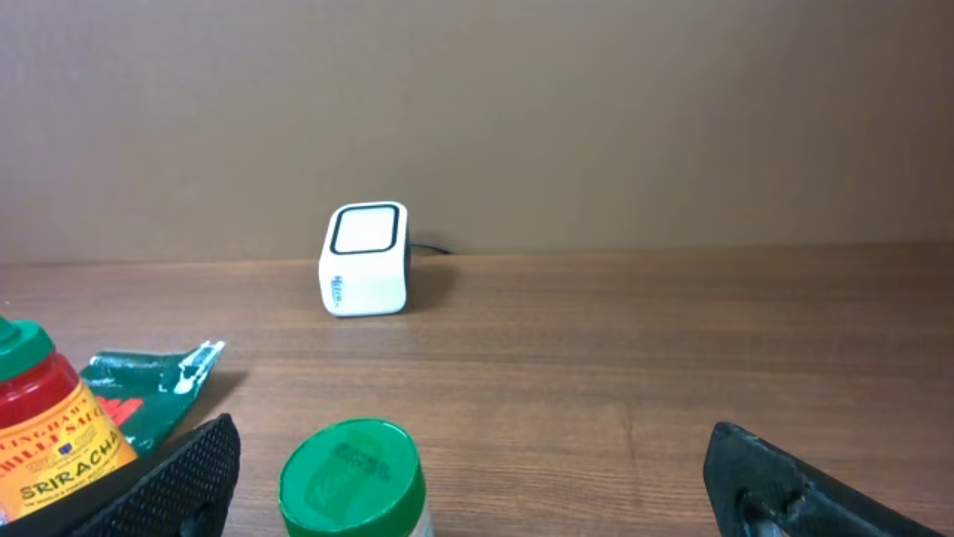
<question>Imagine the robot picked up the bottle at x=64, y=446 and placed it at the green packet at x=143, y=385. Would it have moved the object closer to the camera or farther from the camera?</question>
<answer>farther</answer>
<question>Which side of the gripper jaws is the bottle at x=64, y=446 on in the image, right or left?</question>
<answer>left</answer>
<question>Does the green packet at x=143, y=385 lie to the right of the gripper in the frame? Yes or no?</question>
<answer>no</answer>
